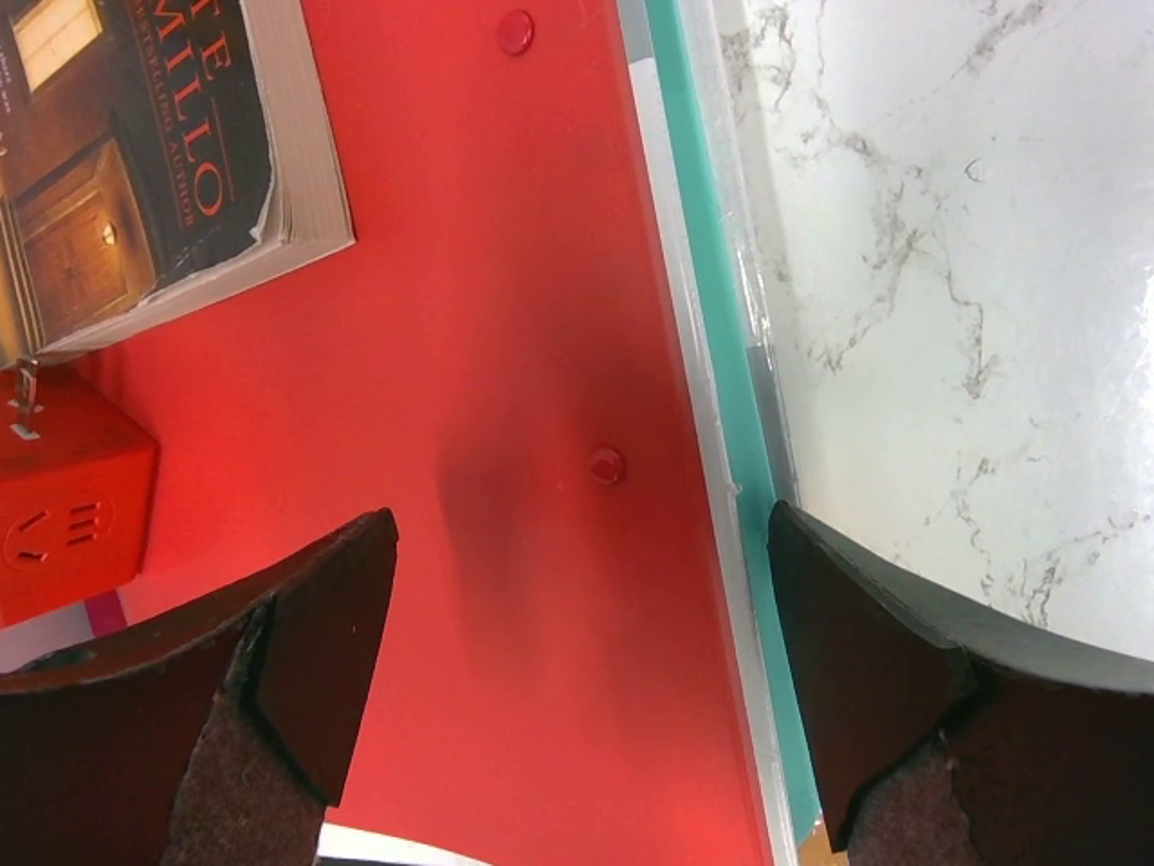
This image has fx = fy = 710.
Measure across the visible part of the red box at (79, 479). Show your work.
Actual span ~ 7.5 cm
Edge pixels: (79, 379), (79, 599)
Apparent span = 599 - 379 = 220 px
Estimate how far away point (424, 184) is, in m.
0.156
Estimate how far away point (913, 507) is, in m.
0.170
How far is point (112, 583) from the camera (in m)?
0.246
